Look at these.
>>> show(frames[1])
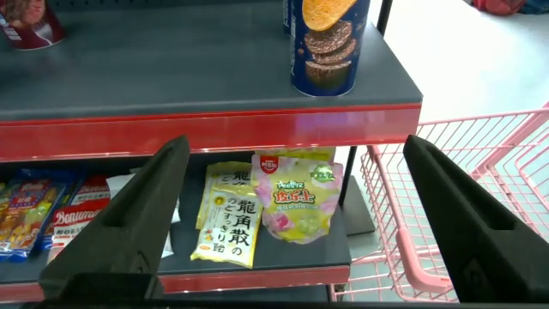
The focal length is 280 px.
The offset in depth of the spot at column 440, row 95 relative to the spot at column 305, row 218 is 137.5 centimetres.
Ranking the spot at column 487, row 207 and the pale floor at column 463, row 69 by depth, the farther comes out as the pale floor at column 463, row 69.
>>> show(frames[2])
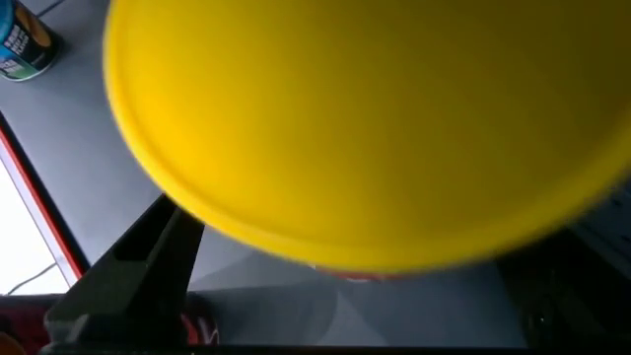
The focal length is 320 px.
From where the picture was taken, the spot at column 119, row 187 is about 27.4 centimetres away.
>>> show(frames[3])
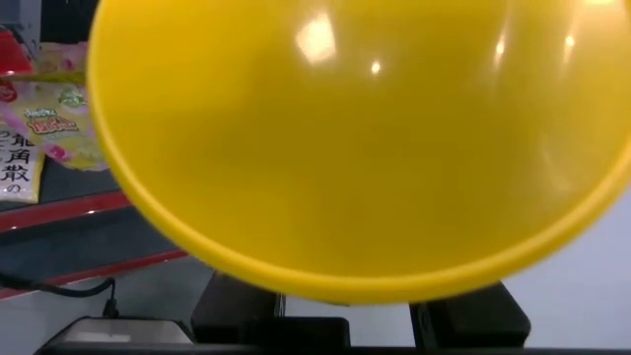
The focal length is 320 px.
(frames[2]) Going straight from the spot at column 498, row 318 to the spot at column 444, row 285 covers 3.8 centimetres.
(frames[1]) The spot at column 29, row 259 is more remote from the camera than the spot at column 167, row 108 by 33.6 centimetres.
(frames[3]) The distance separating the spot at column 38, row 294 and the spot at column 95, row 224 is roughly 26.6 centimetres.
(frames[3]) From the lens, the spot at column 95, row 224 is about 102.1 centimetres away.
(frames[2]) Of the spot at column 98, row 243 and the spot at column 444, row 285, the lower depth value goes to the spot at column 444, row 285.
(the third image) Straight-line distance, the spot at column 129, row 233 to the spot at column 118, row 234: 3.2 centimetres.
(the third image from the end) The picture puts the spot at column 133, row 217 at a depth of 8.1 centimetres.
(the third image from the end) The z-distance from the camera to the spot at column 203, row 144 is 28.0 centimetres.
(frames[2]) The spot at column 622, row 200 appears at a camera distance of 19.4 centimetres.
